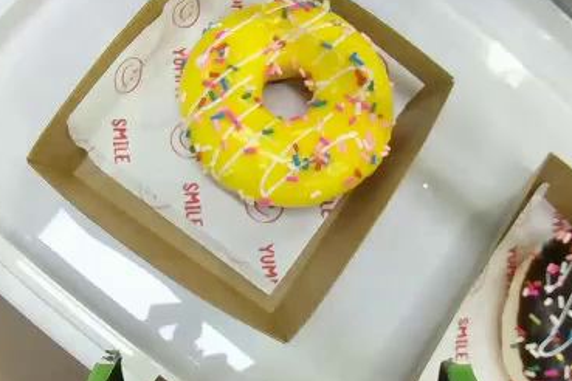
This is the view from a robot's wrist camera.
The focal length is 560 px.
[request] Estimate the yellow donut seen at (299, 161)'s real width, not how big it looks in the image. Report lengths in centimeters. A rough figure will do. Leave out the unit.
[reply] 9
[request] For this image, determine the depth of the yellow donut seen at (299, 161). Report lengths in centimeters. A rough figure will do. Leave out the unit.
[reply] 22
